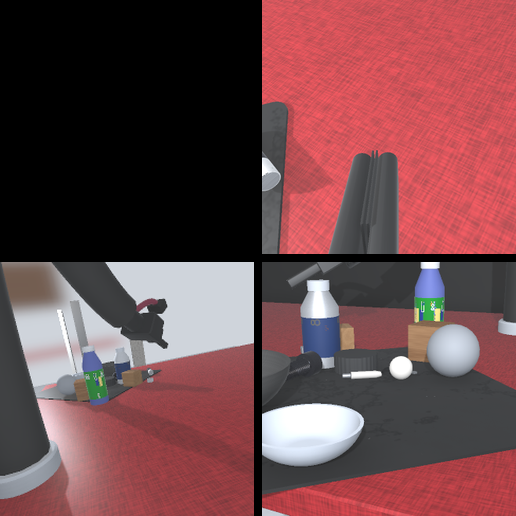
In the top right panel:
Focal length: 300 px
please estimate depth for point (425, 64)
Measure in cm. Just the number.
28.3
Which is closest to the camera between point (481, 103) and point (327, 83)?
point (481, 103)
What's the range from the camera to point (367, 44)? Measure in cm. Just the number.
31.7
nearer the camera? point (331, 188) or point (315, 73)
point (331, 188)
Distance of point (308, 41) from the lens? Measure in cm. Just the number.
33.9
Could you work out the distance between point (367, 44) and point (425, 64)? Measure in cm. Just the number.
7.3
